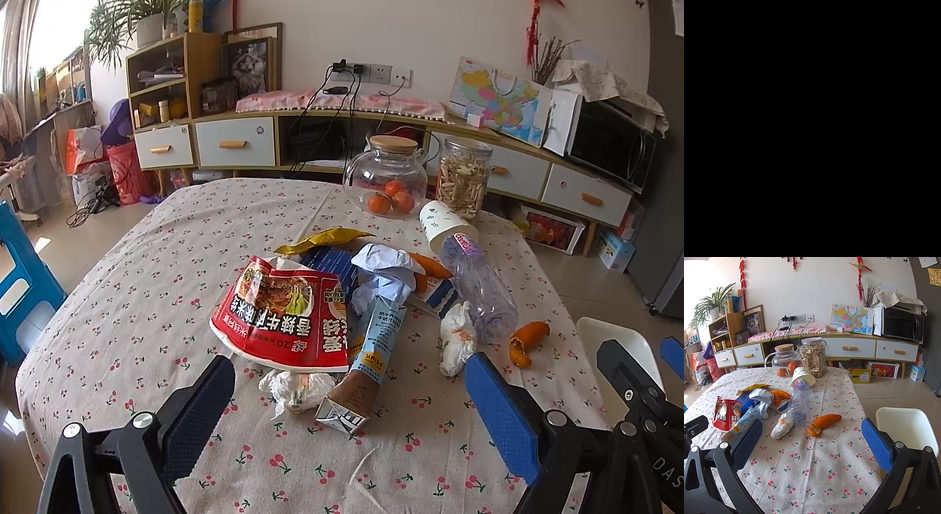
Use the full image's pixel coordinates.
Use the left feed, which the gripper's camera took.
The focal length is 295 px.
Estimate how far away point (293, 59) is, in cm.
101.0
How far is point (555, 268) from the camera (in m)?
0.964
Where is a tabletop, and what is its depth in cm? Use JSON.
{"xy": [118, 305], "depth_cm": 30.5}
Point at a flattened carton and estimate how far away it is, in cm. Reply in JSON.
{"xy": [363, 368], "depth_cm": 20.8}
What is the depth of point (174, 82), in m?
0.838
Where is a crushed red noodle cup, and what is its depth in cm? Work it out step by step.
Location: (279, 318)
Opposite edges: (272, 367), (302, 265)
Span in the image = √((302 − 272)² + (367 − 265)²) = 106 px
True span ≈ 9.0 cm
Depth = focal length × true span / span in the image = 295 × 9.0 / 106 = 25.0 cm
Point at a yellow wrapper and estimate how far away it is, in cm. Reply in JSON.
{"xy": [325, 239], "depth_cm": 35.3}
